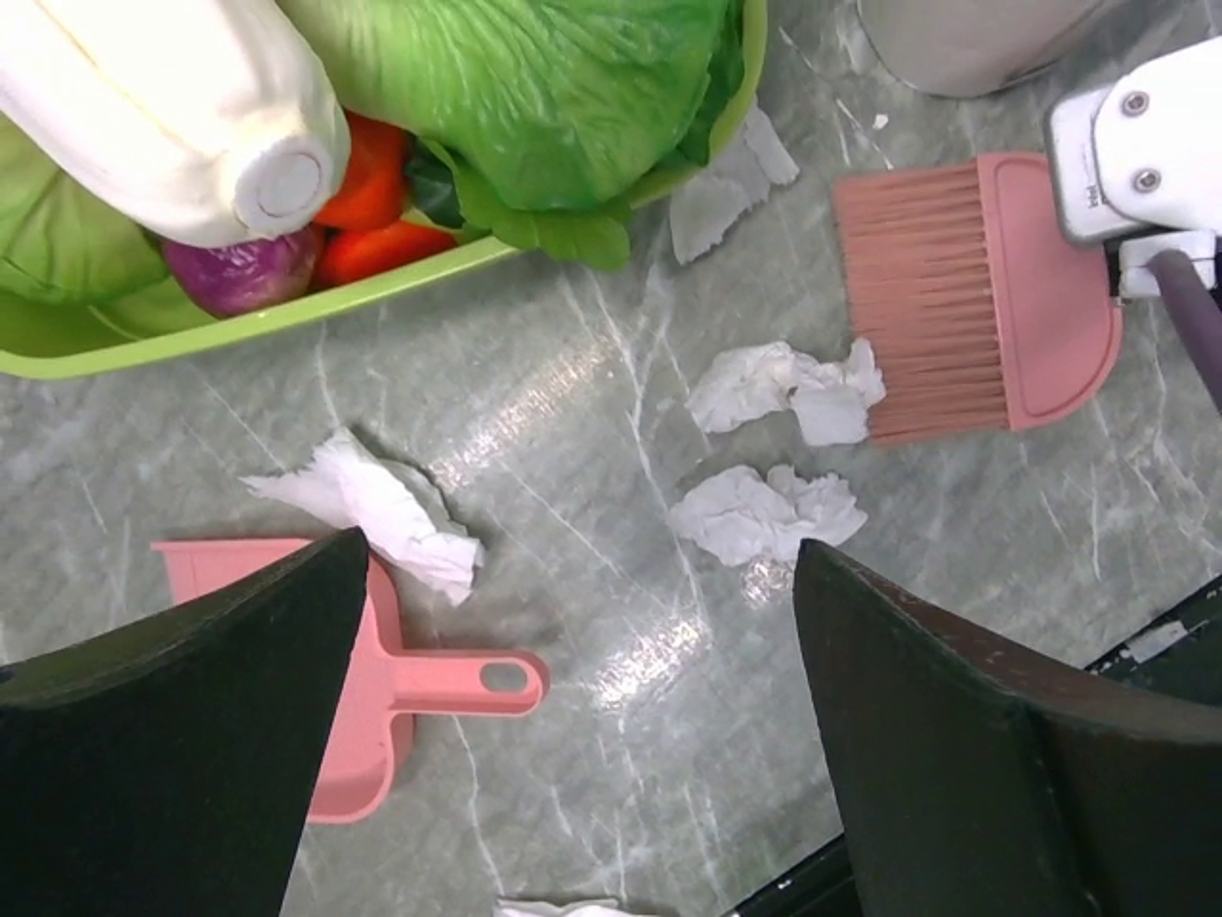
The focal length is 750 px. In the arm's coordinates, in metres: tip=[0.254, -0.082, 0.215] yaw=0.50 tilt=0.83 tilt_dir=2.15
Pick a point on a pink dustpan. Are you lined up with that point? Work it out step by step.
Pink dustpan: pixel (392, 682)
Where the gripper would land if it went straight down: (641, 477)
Offset right in the image ≈ -0.114 m
Offset up in the image ≈ -0.095 m
Image right, in the arm's axes = (cos(yaw), sin(yaw)) = (cos(0.50), sin(0.50)) = (0.878, 0.479)
Image up, in the arm's axes = (-sin(yaw), cos(yaw)) = (-0.479, 0.878)
Move = offset right * image right + offset up * image up = -0.114 * (0.878, 0.479) + (-0.095) * (-0.479, 0.878) = (-0.055, -0.138) m
Target = tip + move = (0.254, -0.082) + (-0.055, -0.138) = (0.199, -0.220) m
Distance to move = sqrt((-0.055)^2 + (-0.138)^2) = 0.149 m
Lined up (within 0.02 m)? 0.149 >= 0.02, so no
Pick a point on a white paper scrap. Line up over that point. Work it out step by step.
White paper scrap: pixel (745, 516)
Where the gripper would land if it went straight down: (641, 477)
Offset right in the image ≈ 0.047 m
Offset up in the image ≈ -0.016 m
Image right, in the arm's axes = (cos(yaw), sin(yaw)) = (cos(0.50), sin(0.50)) = (0.878, 0.479)
Image up, in the arm's axes = (-sin(yaw), cos(yaw)) = (-0.479, 0.878)
Move = offset right * image right + offset up * image up = 0.047 * (0.878, 0.479) + (-0.016) * (-0.479, 0.878) = (0.049, 0.008) m
Target = tip + move = (0.254, -0.082) + (0.049, 0.008) = (0.303, -0.074) m
Distance to move = sqrt(0.049^2 + 0.008^2) = 0.050 m
Already lined up (within 0.02 m)? 0.050 >= 0.02, so no
